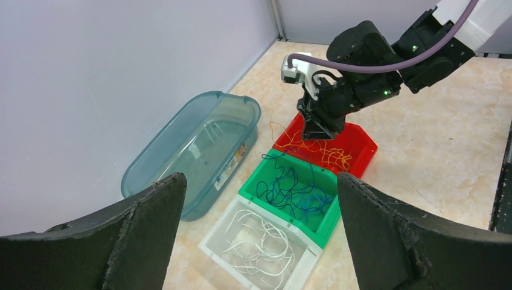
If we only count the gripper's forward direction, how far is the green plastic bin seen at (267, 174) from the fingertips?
Around 22.2 cm forward.
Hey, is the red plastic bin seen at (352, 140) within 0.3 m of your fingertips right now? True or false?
false
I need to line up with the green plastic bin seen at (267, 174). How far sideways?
About 1.5 cm right, I think.
